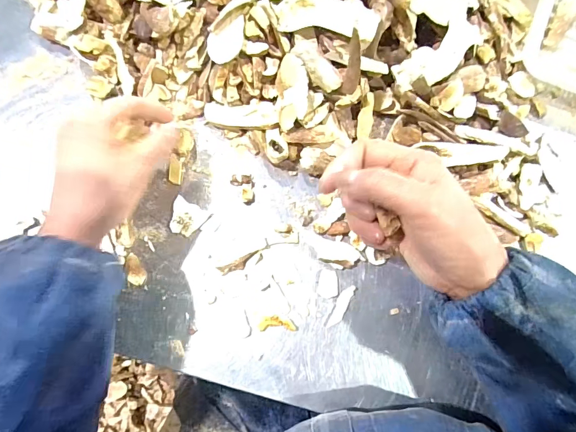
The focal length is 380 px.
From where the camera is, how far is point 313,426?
10.71 inches

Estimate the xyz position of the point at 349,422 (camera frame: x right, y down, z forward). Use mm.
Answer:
(43, 144, 267)

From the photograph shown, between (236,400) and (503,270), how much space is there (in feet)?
0.91

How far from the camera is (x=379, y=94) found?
0.35 m

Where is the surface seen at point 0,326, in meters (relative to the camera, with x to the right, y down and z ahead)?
(-0.160, 0.062, 0.213)

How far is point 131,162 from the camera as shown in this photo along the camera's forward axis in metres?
0.27

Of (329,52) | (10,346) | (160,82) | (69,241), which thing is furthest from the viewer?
(160,82)

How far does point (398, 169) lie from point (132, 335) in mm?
254

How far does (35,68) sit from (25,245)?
9.01 inches

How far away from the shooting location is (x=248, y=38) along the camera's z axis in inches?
13.04

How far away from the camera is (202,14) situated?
1.088 feet

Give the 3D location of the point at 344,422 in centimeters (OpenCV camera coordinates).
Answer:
(3.9, 14.5, 26.8)

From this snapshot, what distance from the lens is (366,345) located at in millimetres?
320

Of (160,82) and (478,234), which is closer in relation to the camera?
(478,234)

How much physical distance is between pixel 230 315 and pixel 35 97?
280 mm

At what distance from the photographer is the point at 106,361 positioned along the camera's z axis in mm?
279

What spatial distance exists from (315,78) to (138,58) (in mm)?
175

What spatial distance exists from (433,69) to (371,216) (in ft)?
0.52

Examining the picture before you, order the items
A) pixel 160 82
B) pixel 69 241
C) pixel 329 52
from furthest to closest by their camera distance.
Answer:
1. pixel 160 82
2. pixel 329 52
3. pixel 69 241

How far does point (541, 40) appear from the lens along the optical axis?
357 millimetres

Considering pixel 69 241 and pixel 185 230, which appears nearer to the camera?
pixel 69 241

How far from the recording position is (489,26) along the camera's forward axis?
33.2cm

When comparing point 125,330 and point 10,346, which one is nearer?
point 10,346
